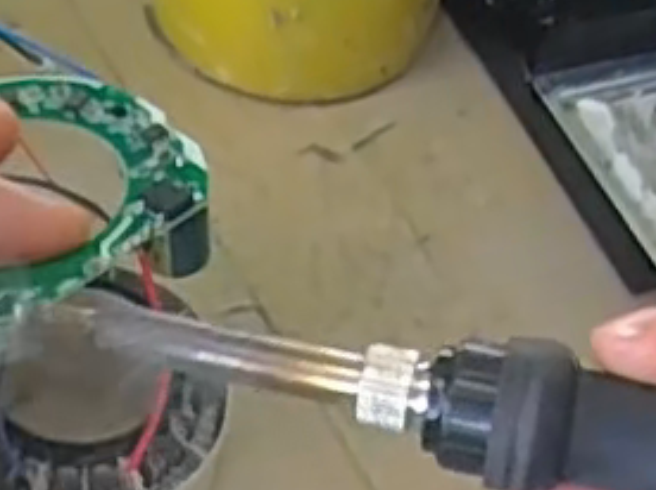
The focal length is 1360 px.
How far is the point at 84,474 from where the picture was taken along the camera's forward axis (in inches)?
10.97

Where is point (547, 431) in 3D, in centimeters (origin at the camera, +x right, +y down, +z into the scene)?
(3.0, 2.6, 19.1)

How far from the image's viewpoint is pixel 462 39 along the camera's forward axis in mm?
418

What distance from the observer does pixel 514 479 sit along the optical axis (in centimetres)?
19.4

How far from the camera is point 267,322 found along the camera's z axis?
13.57 inches

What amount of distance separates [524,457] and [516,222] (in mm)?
188

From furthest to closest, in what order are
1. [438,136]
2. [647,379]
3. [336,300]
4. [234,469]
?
[438,136], [336,300], [234,469], [647,379]

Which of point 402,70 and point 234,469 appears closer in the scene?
point 234,469

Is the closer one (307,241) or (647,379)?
(647,379)

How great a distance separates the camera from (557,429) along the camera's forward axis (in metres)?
0.191

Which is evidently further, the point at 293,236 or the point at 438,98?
the point at 438,98

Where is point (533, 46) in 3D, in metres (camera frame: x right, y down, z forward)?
(0.057, -0.055, 0.389)

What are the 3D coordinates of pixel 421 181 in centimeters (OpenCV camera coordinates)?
(2.6, -1.7, 38.1)

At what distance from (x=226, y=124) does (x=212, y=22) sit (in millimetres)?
28

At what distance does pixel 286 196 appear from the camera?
371mm

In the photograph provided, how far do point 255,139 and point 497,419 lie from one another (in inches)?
7.99

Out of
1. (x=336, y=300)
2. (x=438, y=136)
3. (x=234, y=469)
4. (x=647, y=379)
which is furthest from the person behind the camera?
(x=438, y=136)

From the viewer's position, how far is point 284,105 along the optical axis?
392 millimetres

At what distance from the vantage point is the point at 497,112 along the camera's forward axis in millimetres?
399

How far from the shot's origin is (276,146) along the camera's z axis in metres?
0.381

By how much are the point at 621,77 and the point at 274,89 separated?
3.87 inches

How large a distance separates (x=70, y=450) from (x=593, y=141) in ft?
0.572
